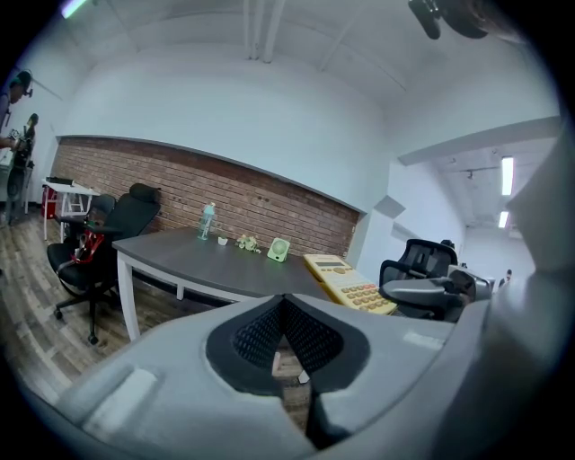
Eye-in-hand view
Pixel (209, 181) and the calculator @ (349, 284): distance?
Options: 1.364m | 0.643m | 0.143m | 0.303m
1.364m

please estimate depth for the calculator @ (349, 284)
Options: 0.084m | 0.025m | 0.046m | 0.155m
0.155m

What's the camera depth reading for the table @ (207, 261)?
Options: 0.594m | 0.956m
0.594m

